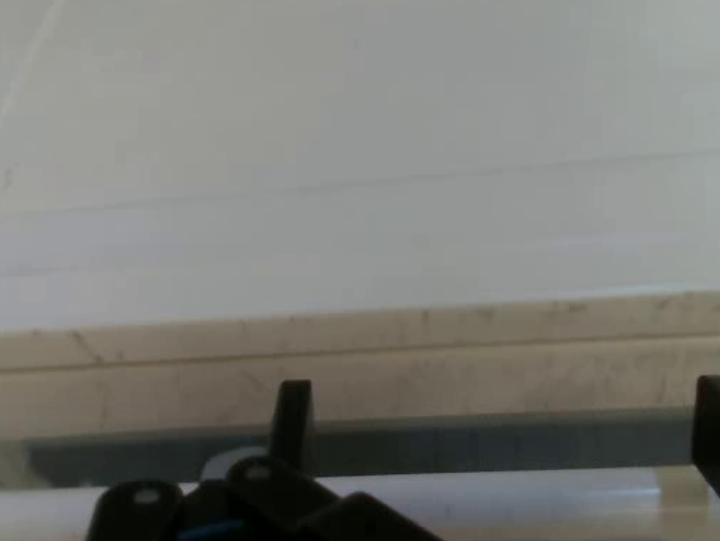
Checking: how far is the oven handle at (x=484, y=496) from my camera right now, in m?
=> About 0.206 meters from the camera.
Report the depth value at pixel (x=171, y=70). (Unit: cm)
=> 33.0 centimeters from the camera.
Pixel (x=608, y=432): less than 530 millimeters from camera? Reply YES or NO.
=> YES
